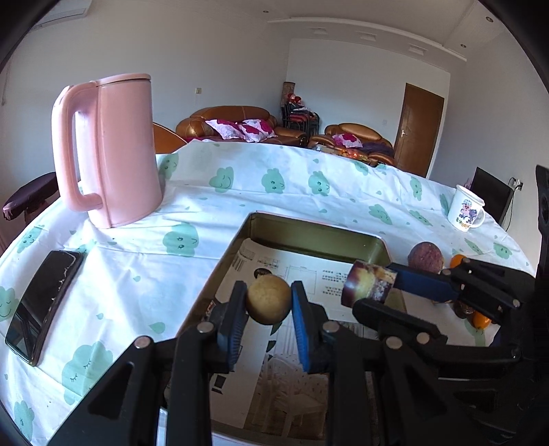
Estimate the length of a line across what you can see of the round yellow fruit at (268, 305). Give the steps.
Real size ≈ 2.8 cm
Edge pixels: (267, 325), (270, 273)
Size in pixels = sqrt((270 - 267)^2 + (325 - 273)^2) = 52 px
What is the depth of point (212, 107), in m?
2.39
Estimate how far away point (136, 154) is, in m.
0.23
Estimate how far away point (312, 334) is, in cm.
7.4
